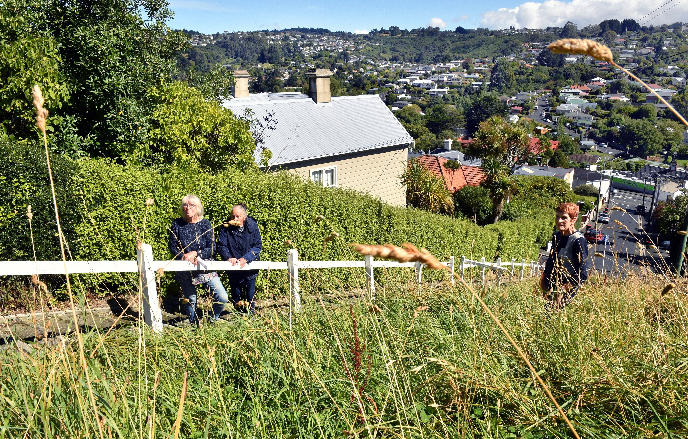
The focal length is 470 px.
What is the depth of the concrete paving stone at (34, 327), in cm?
459.0
